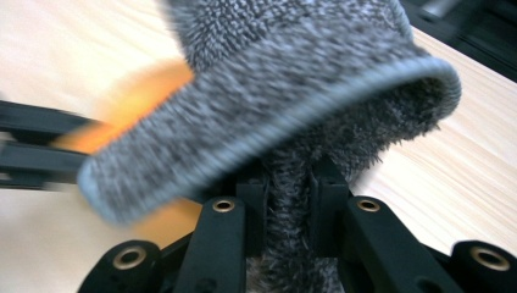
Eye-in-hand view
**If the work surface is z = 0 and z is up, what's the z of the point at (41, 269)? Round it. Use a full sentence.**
The point at (41, 269) is 0 centimeters above the work surface.

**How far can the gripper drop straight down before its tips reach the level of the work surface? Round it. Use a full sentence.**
The tool tip's height over the work surface is 12 centimeters.

